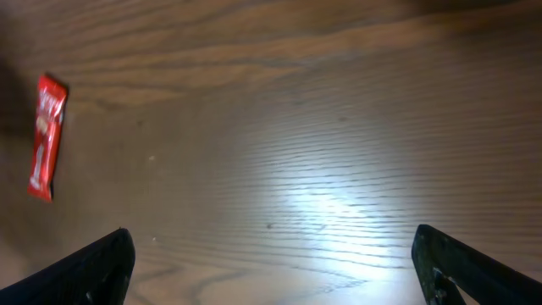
**Tell me how the hand must move, in its own frame, to be at the red sachet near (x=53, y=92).**
left 21.9cm, up 1.1cm, forward 20.2cm

